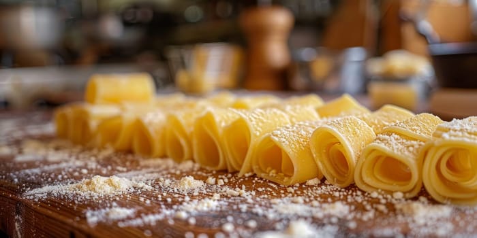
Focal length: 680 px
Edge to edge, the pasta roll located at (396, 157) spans 3.2 cm.
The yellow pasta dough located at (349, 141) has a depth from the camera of 36.8 cm.
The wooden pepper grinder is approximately 6.3 cm in width.
